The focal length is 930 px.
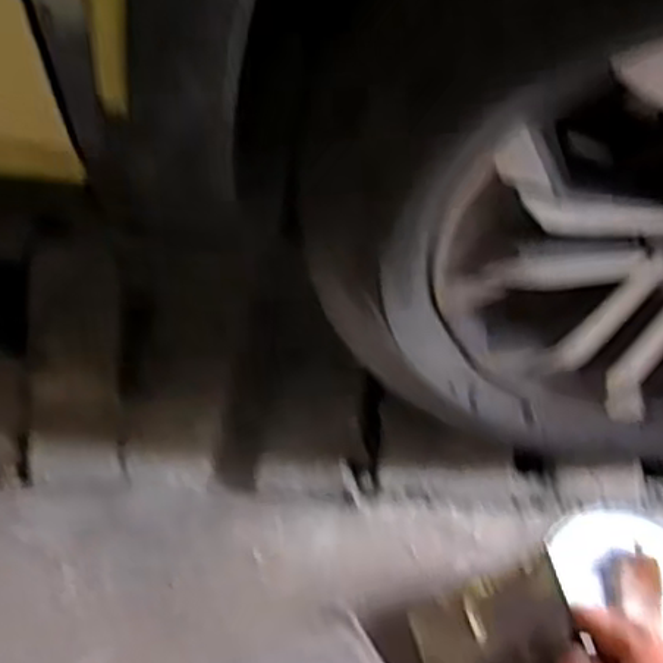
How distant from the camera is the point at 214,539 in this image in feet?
3.43

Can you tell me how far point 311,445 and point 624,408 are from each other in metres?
0.39

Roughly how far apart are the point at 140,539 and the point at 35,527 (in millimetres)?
116

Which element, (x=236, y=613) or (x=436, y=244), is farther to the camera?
(x=236, y=613)

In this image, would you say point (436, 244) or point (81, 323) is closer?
point (436, 244)

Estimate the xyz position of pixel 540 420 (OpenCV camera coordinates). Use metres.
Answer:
(0.232, 0.099, 1.011)

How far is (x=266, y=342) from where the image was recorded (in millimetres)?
1244

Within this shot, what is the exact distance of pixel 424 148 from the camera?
721mm

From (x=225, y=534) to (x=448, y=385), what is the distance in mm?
305

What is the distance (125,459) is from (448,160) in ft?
2.12

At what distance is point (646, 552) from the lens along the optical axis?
2.642 feet

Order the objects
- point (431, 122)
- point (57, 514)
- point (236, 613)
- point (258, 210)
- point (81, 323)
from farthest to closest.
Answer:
point (81, 323) > point (57, 514) > point (236, 613) > point (258, 210) > point (431, 122)

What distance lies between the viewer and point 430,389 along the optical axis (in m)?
0.96

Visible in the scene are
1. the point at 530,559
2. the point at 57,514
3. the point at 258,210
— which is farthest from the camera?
the point at 57,514

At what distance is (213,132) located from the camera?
2.371ft

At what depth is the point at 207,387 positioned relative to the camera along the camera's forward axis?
4.029 feet

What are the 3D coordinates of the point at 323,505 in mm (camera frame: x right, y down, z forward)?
(-8, 199, 1060)

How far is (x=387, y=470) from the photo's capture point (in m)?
1.15

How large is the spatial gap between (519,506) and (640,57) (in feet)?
1.99

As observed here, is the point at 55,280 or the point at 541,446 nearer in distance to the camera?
the point at 541,446

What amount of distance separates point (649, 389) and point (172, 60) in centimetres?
60.7

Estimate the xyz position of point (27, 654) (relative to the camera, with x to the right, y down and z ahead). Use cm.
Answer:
(-30.8, 33.2, 97.9)

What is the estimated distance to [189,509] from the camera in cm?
107.6
